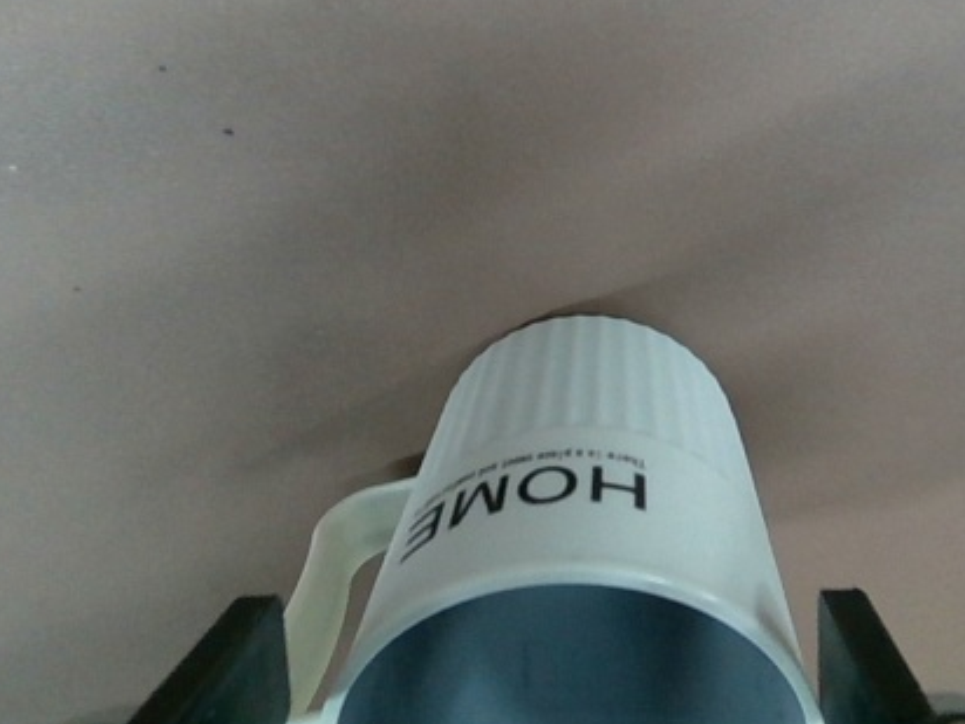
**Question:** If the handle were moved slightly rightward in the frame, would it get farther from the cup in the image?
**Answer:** No.

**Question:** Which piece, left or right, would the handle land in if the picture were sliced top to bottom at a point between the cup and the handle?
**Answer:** Left.

